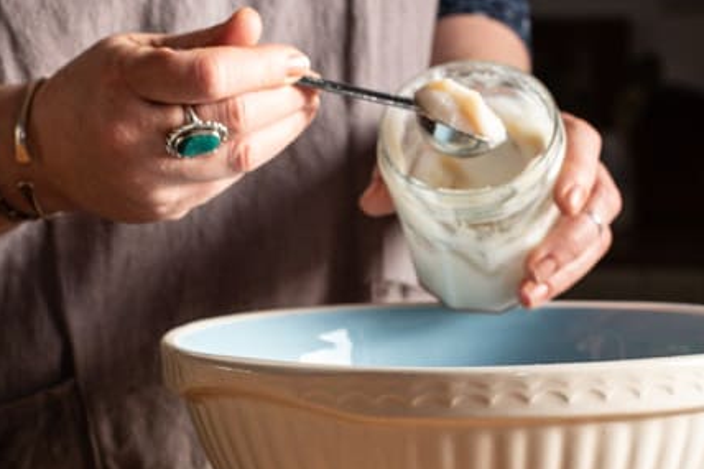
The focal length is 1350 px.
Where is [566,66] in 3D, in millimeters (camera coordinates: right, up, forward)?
(458, 358, 2896)

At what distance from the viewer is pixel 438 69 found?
735 mm

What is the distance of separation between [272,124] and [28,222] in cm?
22

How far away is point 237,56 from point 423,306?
228mm

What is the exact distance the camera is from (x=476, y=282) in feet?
2.37

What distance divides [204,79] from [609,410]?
8.5 inches

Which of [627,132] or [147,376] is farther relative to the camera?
[627,132]

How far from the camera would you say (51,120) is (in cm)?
64

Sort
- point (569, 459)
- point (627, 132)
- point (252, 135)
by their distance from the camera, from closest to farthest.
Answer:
point (569, 459) → point (252, 135) → point (627, 132)

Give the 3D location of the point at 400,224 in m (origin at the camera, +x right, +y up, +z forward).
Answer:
(0.03, 0.01, 0.82)

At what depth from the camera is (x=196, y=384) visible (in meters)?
0.57

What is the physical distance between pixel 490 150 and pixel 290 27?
18 cm

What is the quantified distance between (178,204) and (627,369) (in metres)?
0.25

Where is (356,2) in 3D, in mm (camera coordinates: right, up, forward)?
(2, 143, 838)

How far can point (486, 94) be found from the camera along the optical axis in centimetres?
74

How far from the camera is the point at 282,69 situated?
605mm

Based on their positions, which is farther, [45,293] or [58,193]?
[45,293]

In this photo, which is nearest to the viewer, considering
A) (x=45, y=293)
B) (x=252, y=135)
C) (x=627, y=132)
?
(x=252, y=135)

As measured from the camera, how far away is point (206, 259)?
82cm

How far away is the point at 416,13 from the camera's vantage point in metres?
0.89

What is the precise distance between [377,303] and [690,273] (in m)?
1.45

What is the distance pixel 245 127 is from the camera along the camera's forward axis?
1.98ft

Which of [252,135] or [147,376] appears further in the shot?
[147,376]
